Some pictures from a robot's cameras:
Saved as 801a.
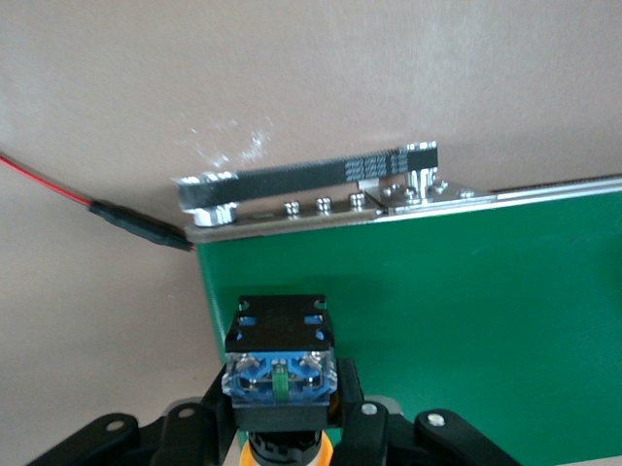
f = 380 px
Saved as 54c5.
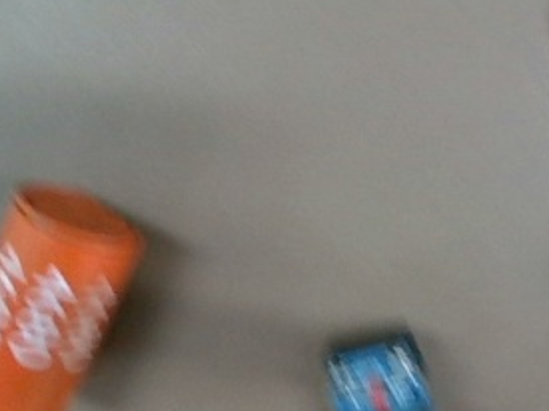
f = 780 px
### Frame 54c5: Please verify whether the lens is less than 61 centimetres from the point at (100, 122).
yes

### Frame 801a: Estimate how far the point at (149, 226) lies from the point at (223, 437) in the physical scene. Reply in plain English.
I'd say 13.4 centimetres.

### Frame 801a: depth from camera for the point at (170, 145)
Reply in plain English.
I'd say 21.0 centimetres.

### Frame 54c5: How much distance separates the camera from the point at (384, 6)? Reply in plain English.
Close to 28.2 centimetres.

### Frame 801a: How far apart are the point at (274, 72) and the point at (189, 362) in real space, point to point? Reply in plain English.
The distance is about 18.7 centimetres.

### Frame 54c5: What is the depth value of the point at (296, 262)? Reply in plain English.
Roughly 30.1 centimetres.

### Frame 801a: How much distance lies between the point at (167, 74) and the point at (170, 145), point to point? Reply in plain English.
About 3.7 centimetres apart.

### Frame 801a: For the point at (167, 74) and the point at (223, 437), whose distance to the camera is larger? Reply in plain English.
the point at (167, 74)

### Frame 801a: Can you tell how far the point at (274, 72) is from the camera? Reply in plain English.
It's 20.5 centimetres away.

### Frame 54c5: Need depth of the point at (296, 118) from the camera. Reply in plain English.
Its depth is about 29.3 centimetres.

